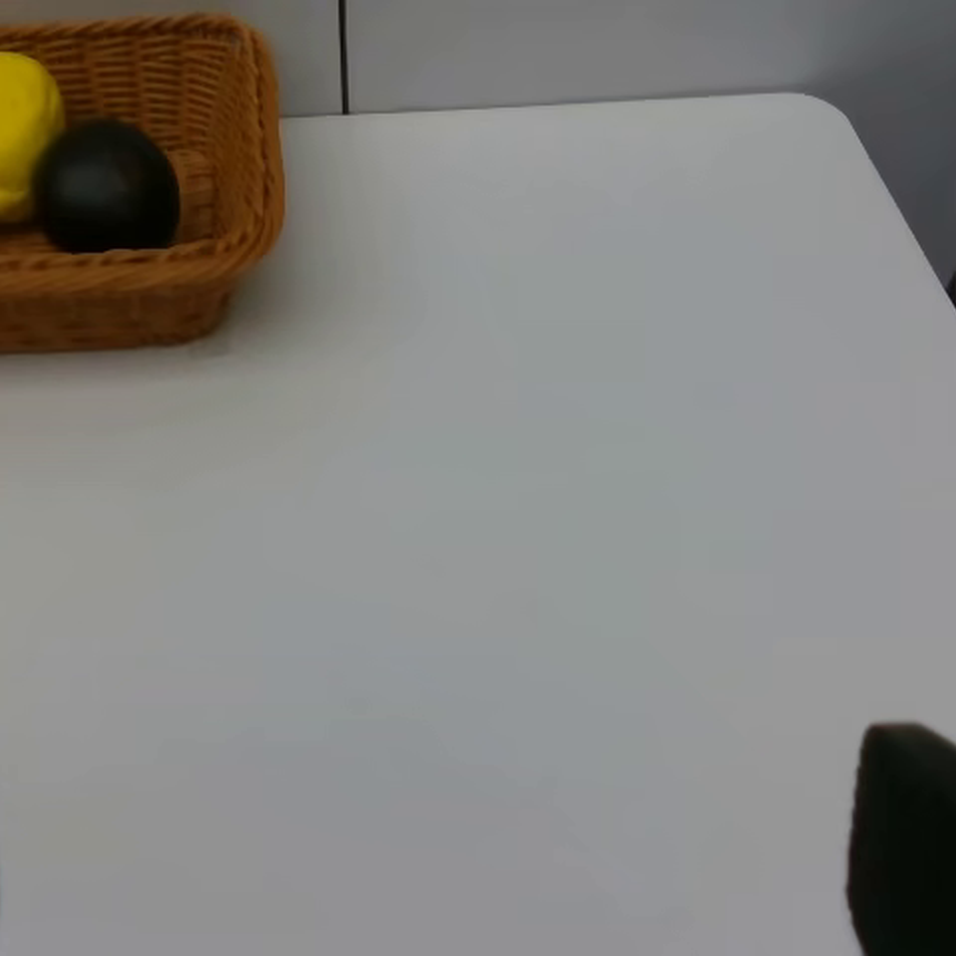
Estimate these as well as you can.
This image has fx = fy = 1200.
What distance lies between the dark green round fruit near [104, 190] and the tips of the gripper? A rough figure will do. 0.44 m
